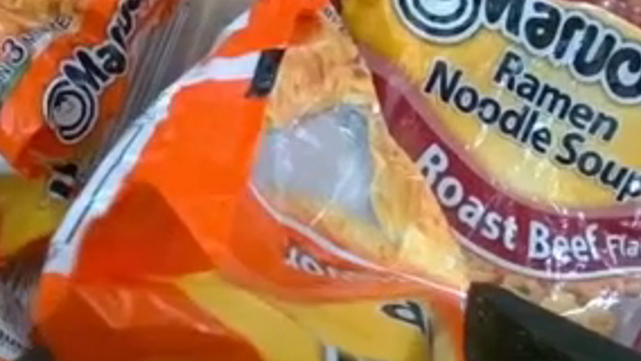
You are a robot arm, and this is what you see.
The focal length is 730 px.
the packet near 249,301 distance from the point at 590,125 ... 143 mm
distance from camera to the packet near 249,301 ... 73 mm
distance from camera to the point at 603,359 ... 86 mm
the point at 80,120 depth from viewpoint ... 158 mm
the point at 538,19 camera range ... 185 mm
